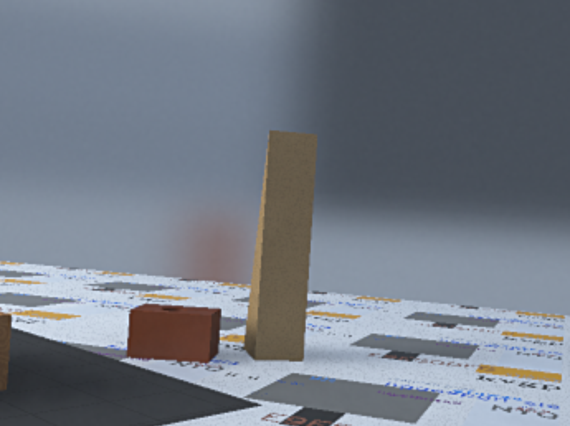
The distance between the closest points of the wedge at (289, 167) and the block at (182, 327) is 0.027 m.
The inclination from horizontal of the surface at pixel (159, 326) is 90 deg.
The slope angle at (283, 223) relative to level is 90 deg.
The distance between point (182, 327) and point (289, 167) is 0.167 m.
